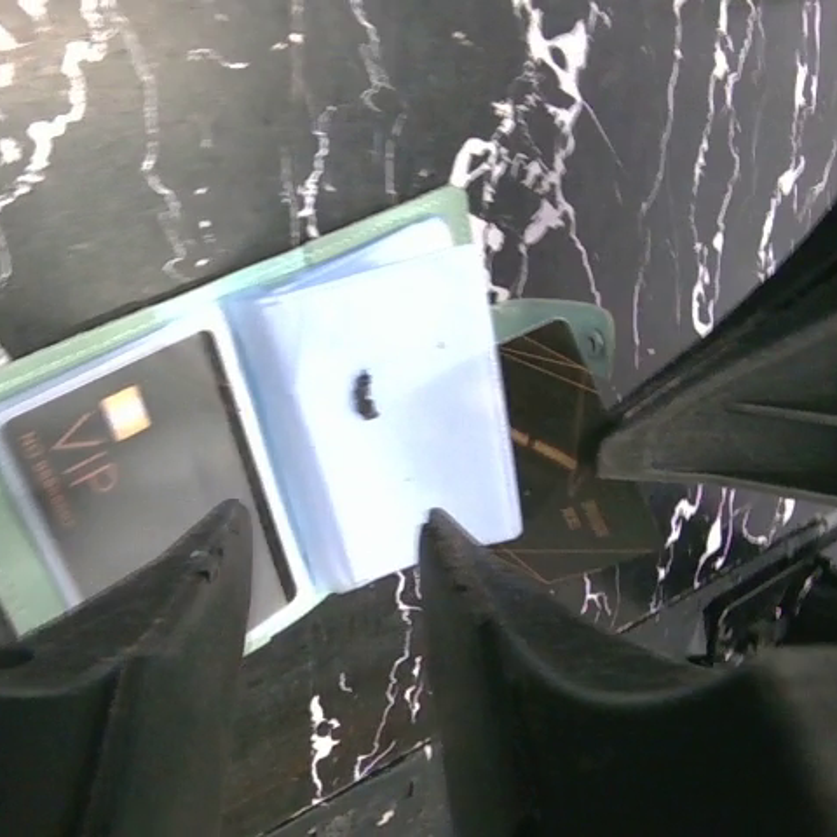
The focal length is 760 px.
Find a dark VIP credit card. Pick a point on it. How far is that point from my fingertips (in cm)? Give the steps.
Where the fingertips would meet: pixel (331, 515), depth ≈ 14.9 cm
Dark VIP credit card: pixel (128, 449), depth ≈ 17.6 cm
Forward = object depth − fingertip depth = 17.6 − 14.9 = 2.7 cm
Right of the fingertips ≈ -4.8 cm
Down from the fingertips ≈ -1.2 cm
Distance = √(forward² + right² + down²) = √(2.7² + (-4.8)² + (-1.2)²) = 5.6 cm
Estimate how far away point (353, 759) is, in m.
0.27
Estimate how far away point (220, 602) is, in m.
0.10
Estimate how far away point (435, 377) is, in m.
0.20
